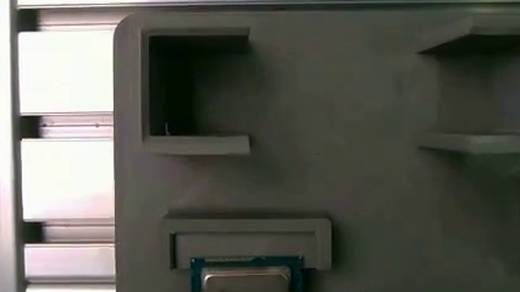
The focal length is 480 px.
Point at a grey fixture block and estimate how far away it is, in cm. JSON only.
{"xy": [513, 71], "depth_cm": 15.6}
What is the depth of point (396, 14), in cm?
17.2
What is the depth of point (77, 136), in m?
0.184
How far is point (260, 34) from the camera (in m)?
0.173
